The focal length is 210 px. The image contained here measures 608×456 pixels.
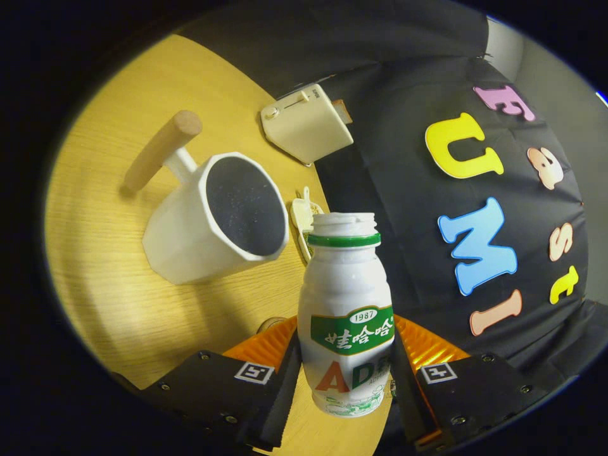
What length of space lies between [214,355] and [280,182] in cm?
37.5

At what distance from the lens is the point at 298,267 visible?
0.332m

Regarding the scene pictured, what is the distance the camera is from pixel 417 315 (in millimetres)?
606

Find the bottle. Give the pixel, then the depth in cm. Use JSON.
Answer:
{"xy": [346, 310], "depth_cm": 8.6}

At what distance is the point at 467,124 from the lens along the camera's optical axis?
49.5 cm

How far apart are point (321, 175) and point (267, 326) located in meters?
0.632

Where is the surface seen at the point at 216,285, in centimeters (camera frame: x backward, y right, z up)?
(-18.1, -8.6, -6.0)

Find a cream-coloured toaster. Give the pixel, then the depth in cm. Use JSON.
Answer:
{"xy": [307, 123], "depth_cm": 37.9}

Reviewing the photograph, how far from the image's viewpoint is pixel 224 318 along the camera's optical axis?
16.7cm

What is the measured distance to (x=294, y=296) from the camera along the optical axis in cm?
28.4

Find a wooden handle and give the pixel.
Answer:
(162, 149)

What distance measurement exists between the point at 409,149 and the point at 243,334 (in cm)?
72.9

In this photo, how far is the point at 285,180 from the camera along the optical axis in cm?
43.6

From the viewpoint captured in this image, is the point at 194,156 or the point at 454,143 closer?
the point at 194,156

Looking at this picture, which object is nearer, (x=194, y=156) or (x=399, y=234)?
(x=194, y=156)

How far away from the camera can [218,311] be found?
166 millimetres

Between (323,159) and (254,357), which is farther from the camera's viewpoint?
(323,159)

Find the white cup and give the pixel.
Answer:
(218, 218)

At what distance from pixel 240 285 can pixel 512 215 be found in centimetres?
83.0

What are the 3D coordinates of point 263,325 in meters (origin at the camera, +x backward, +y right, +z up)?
(-0.201, -0.049, -0.120)

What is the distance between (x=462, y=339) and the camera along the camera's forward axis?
52.5cm
